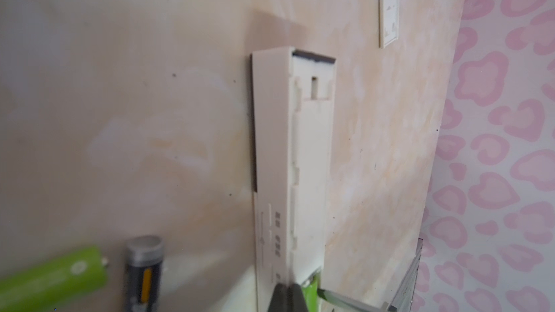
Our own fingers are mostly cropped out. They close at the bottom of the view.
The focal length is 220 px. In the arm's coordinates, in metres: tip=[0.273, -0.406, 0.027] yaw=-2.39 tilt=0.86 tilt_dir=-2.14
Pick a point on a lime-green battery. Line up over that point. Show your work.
Lime-green battery: pixel (311, 291)
Spot straight below the gripper: (254, 276)
Error right in the picture ≈ 0.018 m
Error up in the picture ≈ -0.009 m
Picture right, in the arm's axes = (cos(yaw), sin(yaw)) = (cos(-2.39), sin(-2.39)) = (-0.731, -0.683)
Picture up, in the arm's axes = (-sin(yaw), cos(yaw)) = (0.683, -0.731)
Move = error right × picture right + error up × picture up = 0.018 × (-0.731, -0.683) + (-0.009) × (0.683, -0.731) = (-0.019, -0.006) m
New position = tip + move = (0.273, -0.406) + (-0.019, -0.006) = (0.254, -0.412) m
Distance to move = √((-0.019)² + (-0.006)²) = 0.01992 m
Lined up already (within 0.02 m)? 0.01992 < 0.02, so yes
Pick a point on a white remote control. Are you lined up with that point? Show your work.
White remote control: pixel (292, 163)
Spot straight below the gripper: (254, 276)
Error right in the picture ≈ 0.005 m
Error up in the picture ≈ 0.054 m
Picture right, in the arm's axes = (cos(yaw), sin(yaw)) = (cos(-2.39), sin(-2.39)) = (-0.731, -0.683)
Picture up, in the arm's axes = (-sin(yaw), cos(yaw)) = (0.683, -0.731)
Move = error right × picture right + error up × picture up = 0.005 × (-0.731, -0.683) + 0.054 × (0.683, -0.731) = (0.033, -0.043) m
New position = tip + move = (0.273, -0.406) + (0.033, -0.043) = (0.306, -0.449) m
Distance to move = √(0.033² + (-0.043)²) = 0.054 m
Lined up (within 0.02 m)? 0.054 ≥ 0.02, so no
